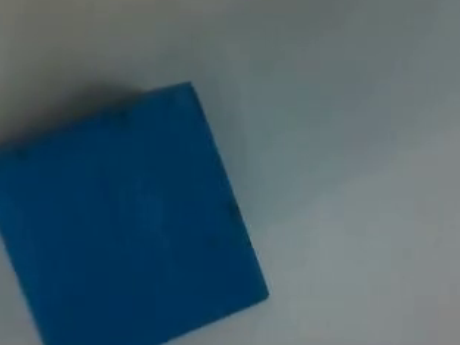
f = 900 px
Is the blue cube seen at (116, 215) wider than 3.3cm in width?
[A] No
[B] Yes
B
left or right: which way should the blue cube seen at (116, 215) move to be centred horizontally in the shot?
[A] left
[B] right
B
